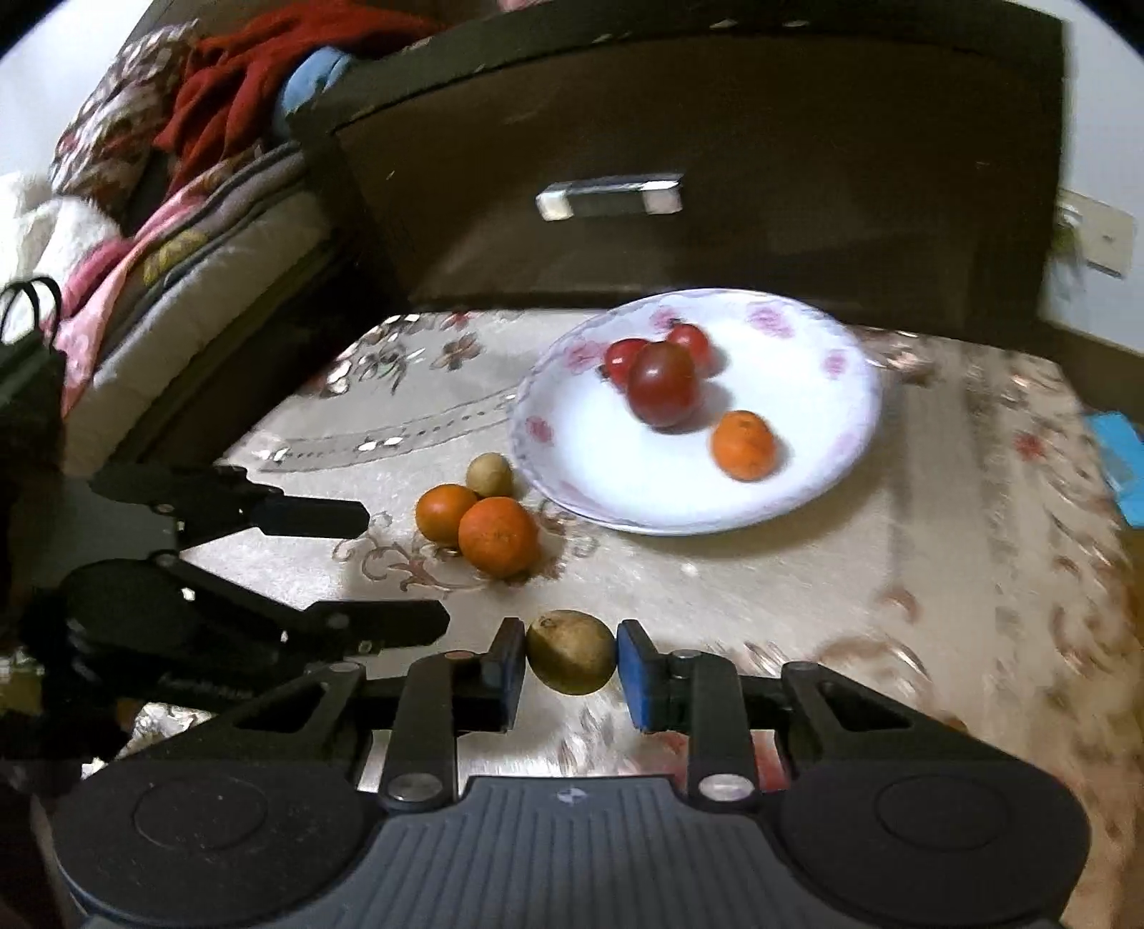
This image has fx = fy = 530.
When the small orange near [498, 534] is moved to the flowered white plate near [796, 366], does it go right or left in the photo?
Right.
In the image, to move the small orange near [498, 534] to the flowered white plate near [796, 366], is the direction down or up?
Up.
Quick check: is the small orange near [498, 534] too wide for fingers that open to 7.7 cm?
No.
